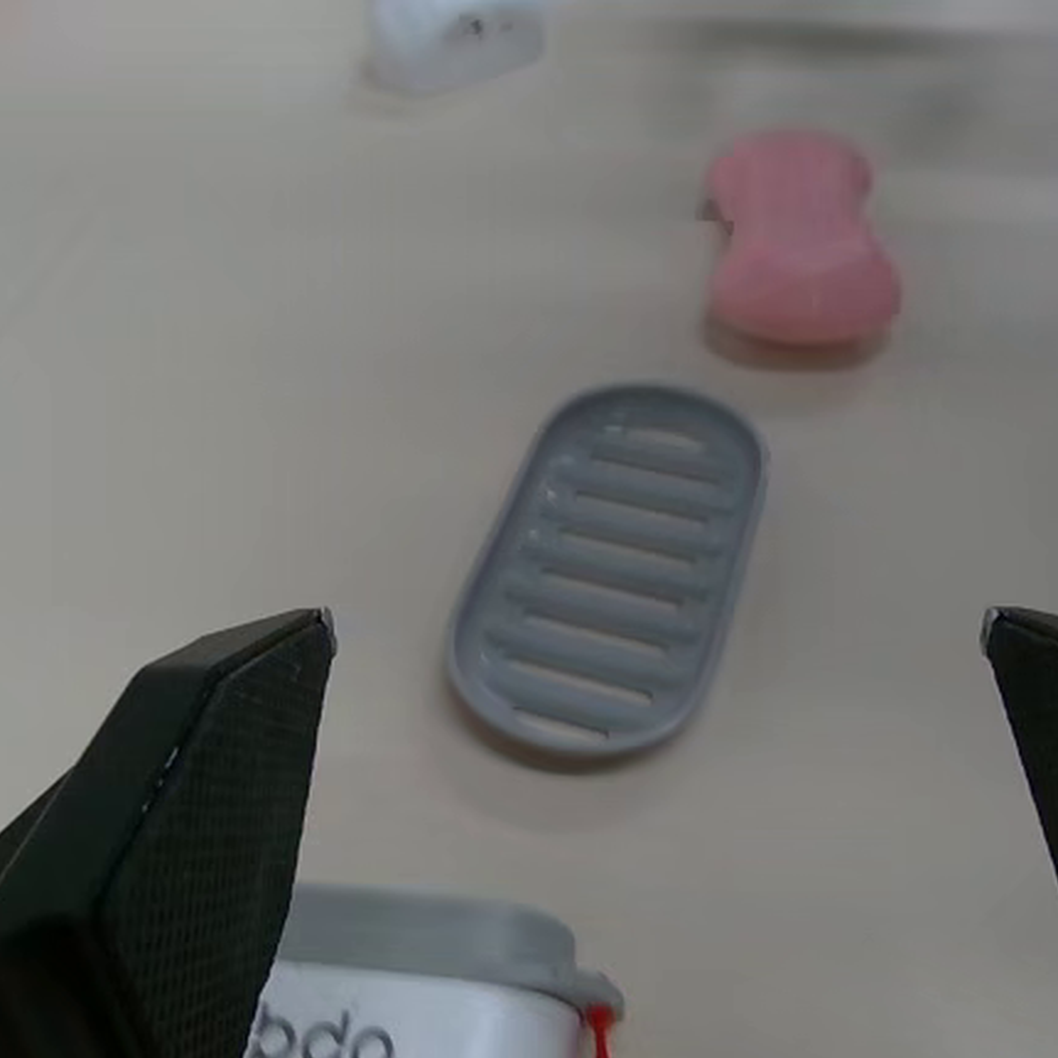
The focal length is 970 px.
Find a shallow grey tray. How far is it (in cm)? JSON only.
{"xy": [595, 607], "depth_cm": 22.3}
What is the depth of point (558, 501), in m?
0.24
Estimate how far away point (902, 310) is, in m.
0.28
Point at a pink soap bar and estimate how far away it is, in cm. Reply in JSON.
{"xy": [803, 276], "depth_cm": 25.9}
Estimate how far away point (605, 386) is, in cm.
26.1
